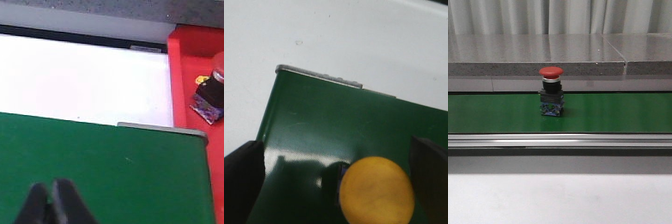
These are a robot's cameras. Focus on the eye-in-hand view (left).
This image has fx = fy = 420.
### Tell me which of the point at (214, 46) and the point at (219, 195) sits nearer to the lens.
The point at (219, 195).

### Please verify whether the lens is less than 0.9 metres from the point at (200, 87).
Yes.

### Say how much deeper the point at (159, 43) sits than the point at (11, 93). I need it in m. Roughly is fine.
About 0.07 metres.

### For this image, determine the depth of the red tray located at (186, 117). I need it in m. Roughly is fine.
About 0.48 metres.

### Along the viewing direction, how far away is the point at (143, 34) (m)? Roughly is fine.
About 0.53 metres.

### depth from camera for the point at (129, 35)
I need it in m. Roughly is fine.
About 0.53 metres.

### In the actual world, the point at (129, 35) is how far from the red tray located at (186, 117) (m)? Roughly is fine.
About 0.13 metres.

